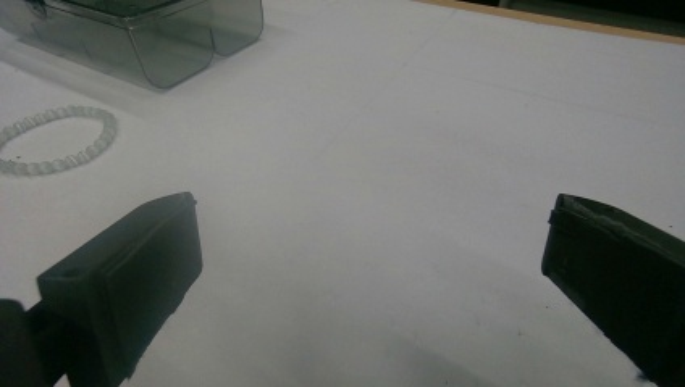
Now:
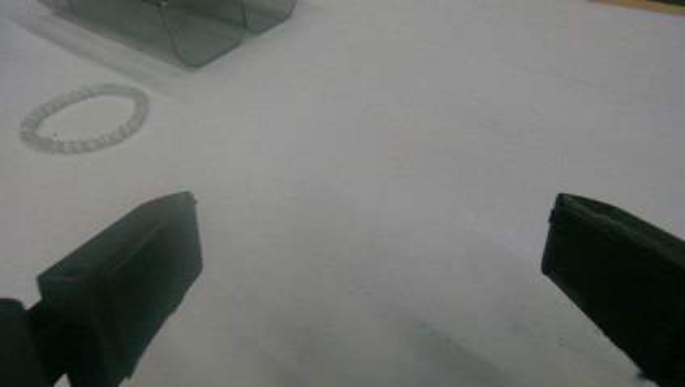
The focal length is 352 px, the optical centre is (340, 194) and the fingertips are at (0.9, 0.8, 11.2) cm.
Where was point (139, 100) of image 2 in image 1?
[107, 122]
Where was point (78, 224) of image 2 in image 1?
[43, 245]
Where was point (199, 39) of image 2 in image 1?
[168, 62]
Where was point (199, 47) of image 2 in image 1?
[168, 70]
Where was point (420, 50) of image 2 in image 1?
[382, 69]
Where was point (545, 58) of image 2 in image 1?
[498, 74]
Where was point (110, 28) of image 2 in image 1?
[77, 52]
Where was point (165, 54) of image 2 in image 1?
[134, 76]
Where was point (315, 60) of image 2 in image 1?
[283, 80]
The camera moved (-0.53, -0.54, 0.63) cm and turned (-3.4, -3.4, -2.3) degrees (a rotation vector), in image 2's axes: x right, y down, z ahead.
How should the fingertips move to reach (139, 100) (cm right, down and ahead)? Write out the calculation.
Same point in image 1: (107, 122)
Lens distortion: small
Without the rotation = (107, 122) rotated by (3.4, 3.4, 2.3) degrees = (136, 94)
Disparity in y = 94 - 100 = -6 px, too small to triangulate
Depth by eye ≈ 21.0 cm
Right of the camera ≈ -12.2 cm
Down from the camera ≈ -5.6 cm
Offset = (right, down, depth) - fingertips = (-12.2, -5.6, 21.0) - (0.9, 0.8, 11.2) = (-13.1, -6.4, 9.8) cm
Between the fingers? no
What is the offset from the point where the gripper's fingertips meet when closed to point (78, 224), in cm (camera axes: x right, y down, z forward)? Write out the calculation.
Same point in image 1: (43, 245)
Lens distortion: small
Without the rotation = (43, 245) rotated by (3.4, 3.4, 2.3) degrees = (77, 211)
Disparity in y = 211 - 224 = -13 px
Pixels from centre = 211 - 194 = 17 px
Depth = (focal length * move down - pixels from centre * move ahead) / disparity = (352 * (-0.54) - 17 * 0.63) / (-13) = (-190.08 - 10.71) / (-13) = -200.79 / (-13) = 15.4 cm
Right of the camera ≈ -11.6 cm
Down from the camera ≈ 1.4 cm
Offset = (right, down, depth) - fingertips = (-11.6, 1.4, 15.4) - (0.9, 0.8, 11.2) = (-12.5, 0.6, 4.2) cm
Between the fingers? no
